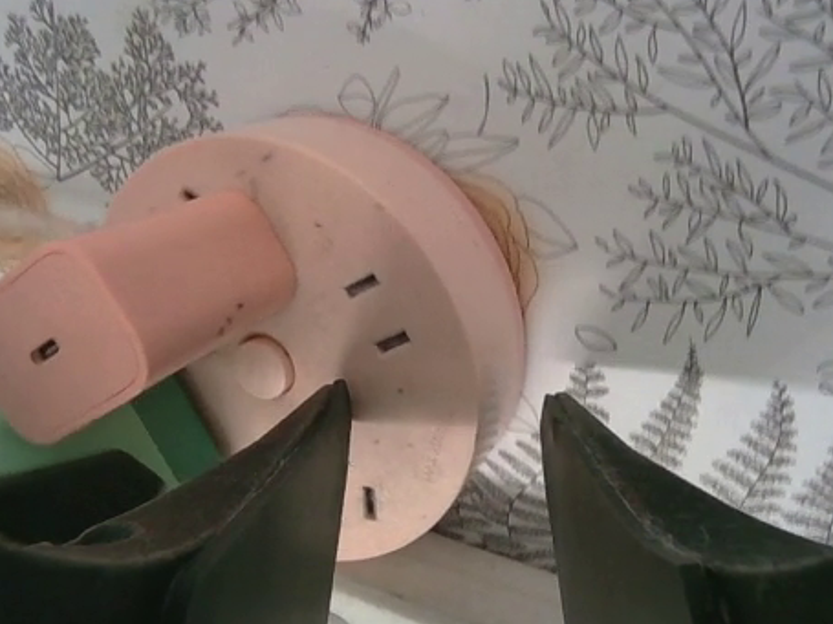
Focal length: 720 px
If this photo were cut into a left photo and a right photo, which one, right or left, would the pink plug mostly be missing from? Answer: right
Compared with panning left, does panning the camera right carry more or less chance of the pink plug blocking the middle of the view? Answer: less
